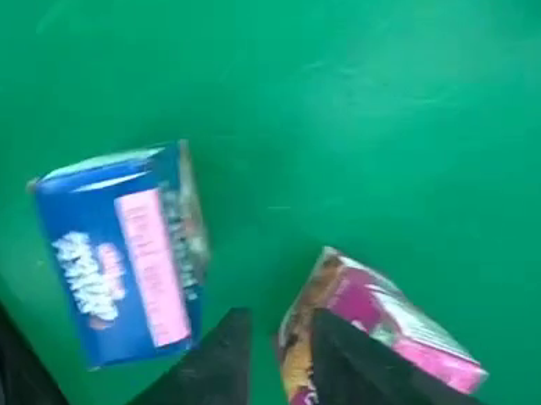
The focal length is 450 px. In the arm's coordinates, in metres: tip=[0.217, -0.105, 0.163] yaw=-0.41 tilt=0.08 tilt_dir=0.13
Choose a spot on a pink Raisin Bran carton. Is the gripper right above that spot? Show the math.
Pink Raisin Bran carton: pixel (344, 287)
Where the gripper would land: (238, 196)
Gap right in the image: about 0.050 m
Gap up in the image: about -0.036 m
Image right, in the arm's axes = (cos(yaw), sin(yaw)) = (cos(-0.41), sin(-0.41)) = (0.917, -0.399)
Image up, in the arm's axes = (-sin(yaw), cos(yaw)) = (0.399, 0.917)
Move = gap right * image right + gap up * image up = 0.050 * (0.917, -0.399) + (-0.036) * (0.399, 0.917) = (0.031, -0.053) m
New position = tip + move = (0.217, -0.105) + (0.031, -0.053) = (0.248, -0.158) m
Distance to move = sqrt(0.031^2 + (-0.053)^2) = 0.061 m
Lined up (within 0.02 m)? 0.061 >= 0.02, so no
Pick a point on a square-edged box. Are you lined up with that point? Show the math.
Square-edged box: pixel (117, 201)
Where the gripper would land: (238, 196)
Gap right in the image: about -0.047 m
Gap up in the image: about 0.022 m
Image right, in the arm's axes = (cos(yaw), sin(yaw)) = (cos(-0.41), sin(-0.41)) = (0.917, -0.399)
Image up, in the arm's axes = (-sin(yaw), cos(yaw)) = (0.399, 0.917)
Move = gap right * image right + gap up * image up = -0.047 * (0.917, -0.399) + 0.022 * (0.399, 0.917) = (-0.034, 0.039) m
New position = tip + move = (0.217, -0.105) + (-0.034, 0.039) = (0.183, -0.066) m
Distance to move = sqrt((-0.034)^2 + 0.039^2) = 0.052 m
Lined up (within 0.02 m)? 0.052 >= 0.02, so no
